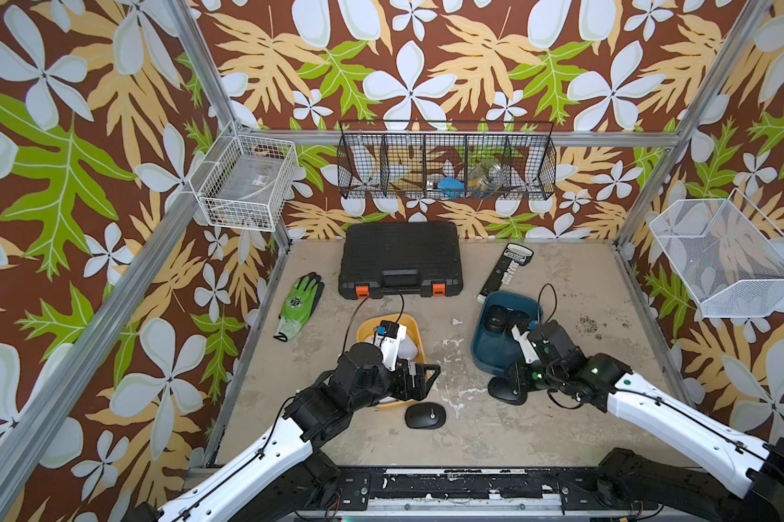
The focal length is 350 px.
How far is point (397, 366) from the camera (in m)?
0.662
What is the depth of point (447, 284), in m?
1.024
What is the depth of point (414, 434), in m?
0.834
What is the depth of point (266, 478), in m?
0.483
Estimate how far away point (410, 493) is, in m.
0.761
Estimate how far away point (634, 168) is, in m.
1.040
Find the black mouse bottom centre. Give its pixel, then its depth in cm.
(418, 415), 83.8 cm
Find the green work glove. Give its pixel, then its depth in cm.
(300, 302), 104.1 cm
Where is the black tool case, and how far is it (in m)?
(387, 257), 1.107 m
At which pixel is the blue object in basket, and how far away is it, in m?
(453, 188), 0.949 m
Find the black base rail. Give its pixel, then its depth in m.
(354, 490), 0.756 m
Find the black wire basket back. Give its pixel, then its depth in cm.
(392, 159), 99.2 cm
